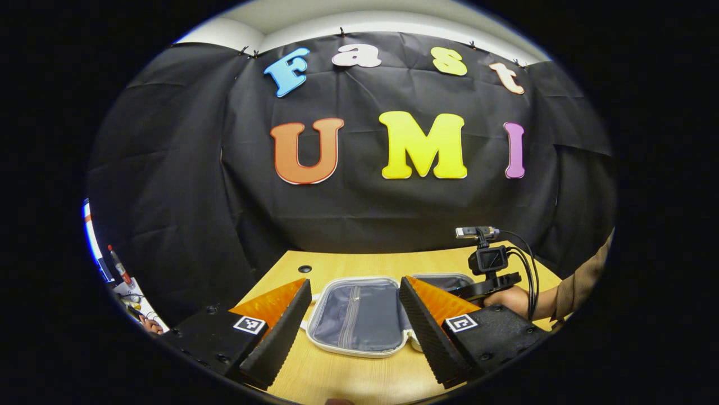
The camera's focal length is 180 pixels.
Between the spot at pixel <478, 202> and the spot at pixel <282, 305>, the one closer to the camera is the spot at pixel <282, 305>.
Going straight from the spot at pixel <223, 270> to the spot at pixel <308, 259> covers 0.429 meters.
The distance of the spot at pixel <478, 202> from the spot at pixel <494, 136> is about 0.346 meters.
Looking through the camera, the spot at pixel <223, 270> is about 0.581 meters away.
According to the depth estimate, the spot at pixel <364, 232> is 0.691 meters from the camera.
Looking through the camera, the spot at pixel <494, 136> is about 0.563 meters away.
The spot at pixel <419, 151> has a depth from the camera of 0.611 meters.
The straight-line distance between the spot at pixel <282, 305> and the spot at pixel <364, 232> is 0.604 meters.
